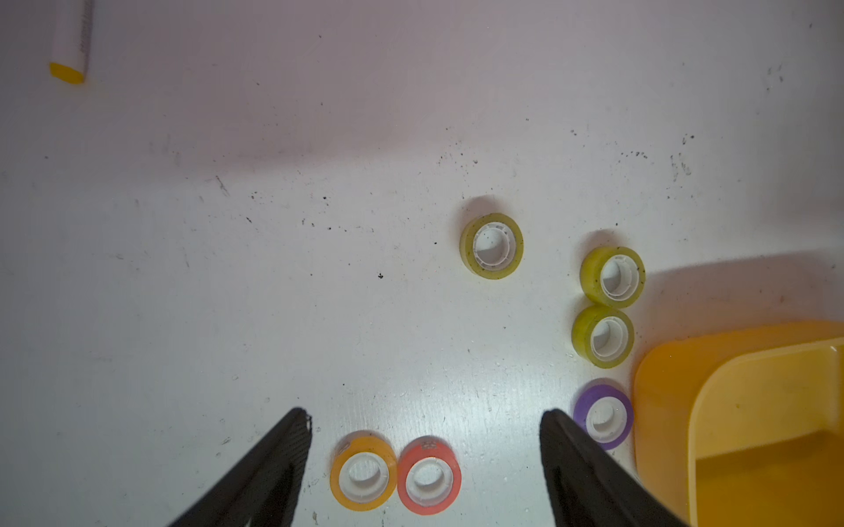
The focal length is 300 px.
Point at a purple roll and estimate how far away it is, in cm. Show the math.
Location: (593, 396)
Edges: (583, 392), (628, 435)
Size in pixels = sqrt((628 - 583)^2 + (435 - 392)^2) = 62 px
Real size: about 5.7 cm
Depth = focal length * real size / size in pixels = 300 * 5.7 / 62 = 27.6 cm
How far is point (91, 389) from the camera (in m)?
0.215
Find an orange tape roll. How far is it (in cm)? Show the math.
Location: (429, 469)
Edges: (398, 474), (461, 477)
Size in pixels = sqrt((461 - 398)^2 + (477 - 474)^2) = 63 px
Real size: about 5.3 cm
Depth = focal length * real size / size in pixels = 300 * 5.3 / 63 = 25.2 cm
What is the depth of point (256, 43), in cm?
21.6
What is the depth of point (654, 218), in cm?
26.3
